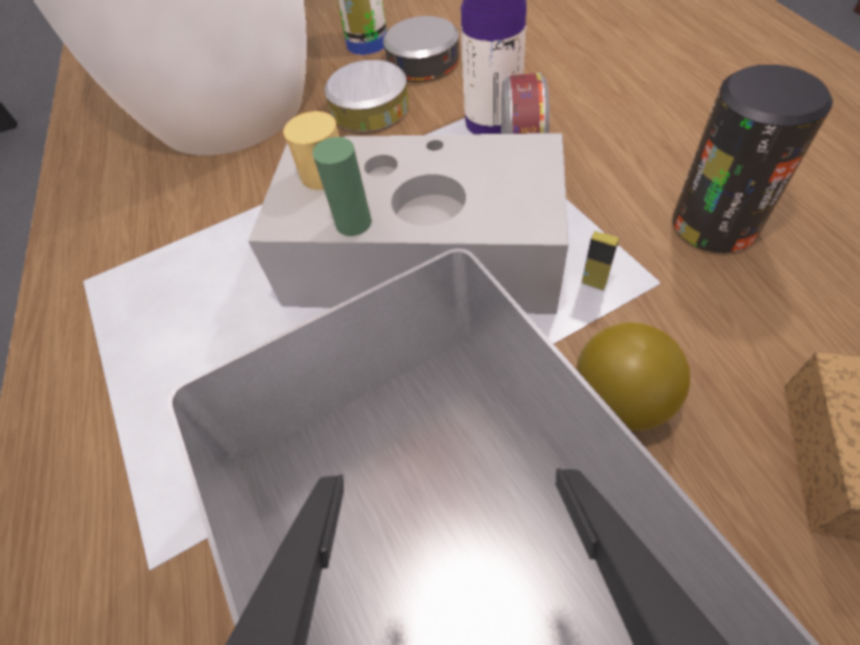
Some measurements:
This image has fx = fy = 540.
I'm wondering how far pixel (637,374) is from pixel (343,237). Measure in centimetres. 21
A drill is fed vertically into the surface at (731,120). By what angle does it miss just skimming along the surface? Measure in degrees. 0
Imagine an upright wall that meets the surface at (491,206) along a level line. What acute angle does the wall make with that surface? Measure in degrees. 90
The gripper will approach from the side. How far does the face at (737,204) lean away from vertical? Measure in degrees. 0
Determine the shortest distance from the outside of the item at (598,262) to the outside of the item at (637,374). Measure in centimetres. 6
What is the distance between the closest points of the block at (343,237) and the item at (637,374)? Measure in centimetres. 5
